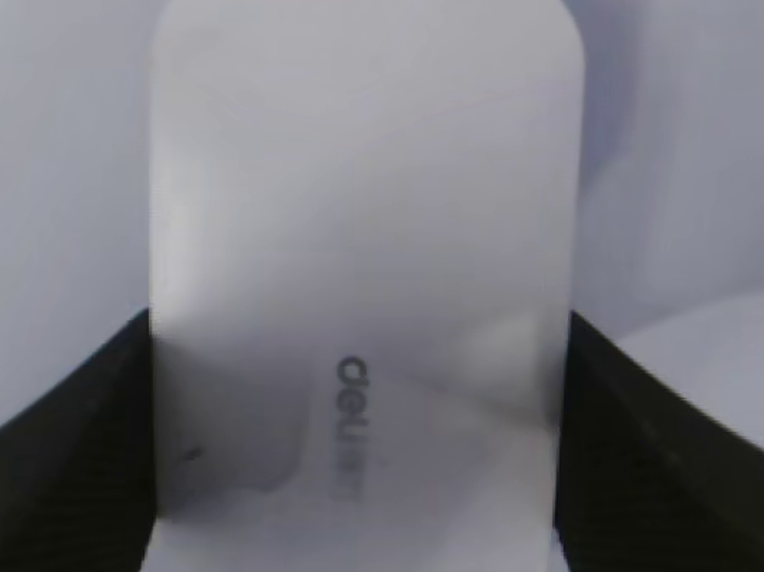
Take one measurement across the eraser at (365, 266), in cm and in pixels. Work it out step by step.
Physical span: about 5.8 cm
Opposite edges: (151, 263), (570, 270)
Span in the image = sqrt((570 - 151)^2 + (270 - 263)^2) = 419 px
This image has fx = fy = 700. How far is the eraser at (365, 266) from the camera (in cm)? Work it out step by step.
Distance = focal length * physical span / span in the image = 700 * 5.8 / 419 = 9.7 cm
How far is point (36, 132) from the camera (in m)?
0.148
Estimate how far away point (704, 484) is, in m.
0.070
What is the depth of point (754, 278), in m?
0.138
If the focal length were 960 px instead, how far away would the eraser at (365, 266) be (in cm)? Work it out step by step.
Distance = focal length * physical span / span in the image = 960 * 5.8 / 419 = 13.3 cm
